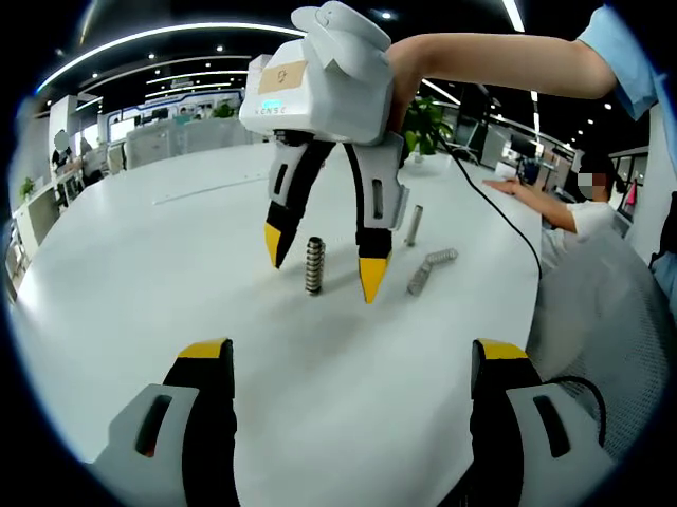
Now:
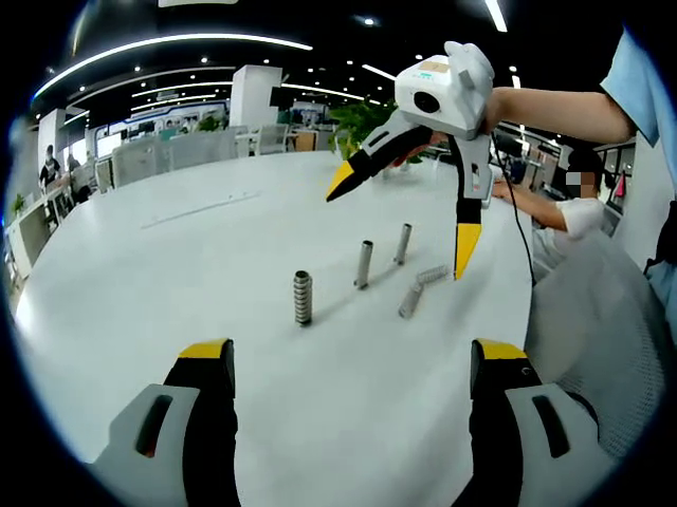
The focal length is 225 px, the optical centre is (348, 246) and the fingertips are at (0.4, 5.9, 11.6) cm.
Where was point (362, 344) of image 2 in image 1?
[370, 317]
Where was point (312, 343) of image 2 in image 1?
[321, 313]
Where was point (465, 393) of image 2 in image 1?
[467, 391]
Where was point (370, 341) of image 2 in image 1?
[379, 314]
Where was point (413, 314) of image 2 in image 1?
[421, 292]
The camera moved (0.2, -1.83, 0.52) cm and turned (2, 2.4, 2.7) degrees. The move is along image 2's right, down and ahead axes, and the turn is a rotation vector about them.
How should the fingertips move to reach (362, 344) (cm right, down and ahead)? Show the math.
Match in image 1: (370, 317)
Lens distortion: too large to triangulate
Depth by eye: about 18.5 cm
Right of the camera: about 1.2 cm
Down from the camera: about 8.7 cm
From the fingertips = (right, down, depth) - fingertips = (1.2, 8.7, 18.5) - (0.4, 5.9, 11.6) = (0.8, 2.8, 6.9) cm
Between the fingers? no
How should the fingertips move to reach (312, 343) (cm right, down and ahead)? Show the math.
Match in image 1: (321, 313)
Lens distortion: too large to triangulate
Depth by eye: about 18.0 cm
Right of the camera: about -3.1 cm
Down from the camera: about 8.4 cm
From the fingertips = (right, down, depth) - fingertips = (-3.1, 8.4, 18.0) - (0.4, 5.9, 11.6) = (-3.5, 2.5, 6.4) cm
Between the fingers? no
